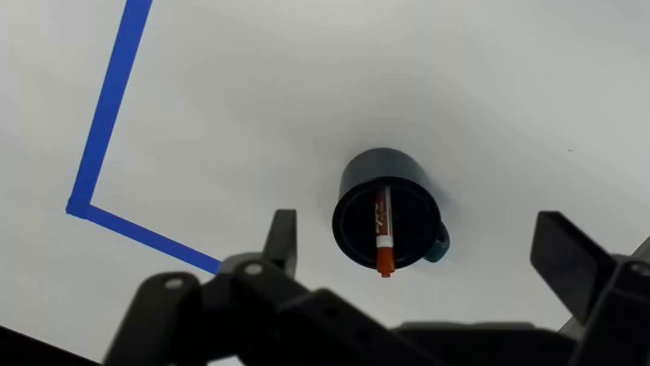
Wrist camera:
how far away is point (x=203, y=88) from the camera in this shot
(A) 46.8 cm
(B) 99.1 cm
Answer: (A) 46.8 cm
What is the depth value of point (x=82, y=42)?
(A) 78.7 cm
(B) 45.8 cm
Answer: (B) 45.8 cm
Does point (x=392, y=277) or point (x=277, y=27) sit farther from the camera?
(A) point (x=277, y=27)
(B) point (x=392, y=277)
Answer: (B) point (x=392, y=277)
